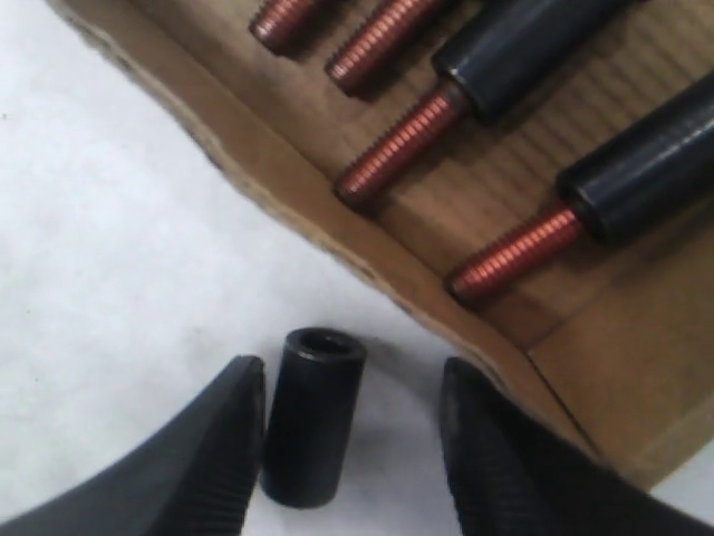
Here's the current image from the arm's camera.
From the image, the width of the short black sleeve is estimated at 17 millimeters.
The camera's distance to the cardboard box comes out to 90 millimeters.
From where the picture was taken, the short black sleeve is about 114 millimeters away.
